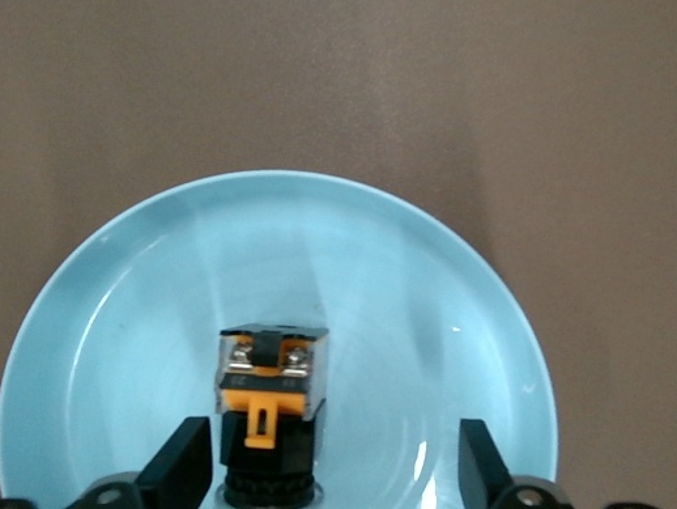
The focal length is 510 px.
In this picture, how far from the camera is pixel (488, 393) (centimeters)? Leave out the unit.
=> 17.6
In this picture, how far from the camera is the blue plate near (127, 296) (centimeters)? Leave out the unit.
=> 17.9
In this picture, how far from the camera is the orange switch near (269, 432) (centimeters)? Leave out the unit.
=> 15.2
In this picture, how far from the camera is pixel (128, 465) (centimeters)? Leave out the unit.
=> 18.7
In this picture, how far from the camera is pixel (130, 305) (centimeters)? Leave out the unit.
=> 18.0
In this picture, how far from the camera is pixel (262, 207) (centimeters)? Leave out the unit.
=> 17.4
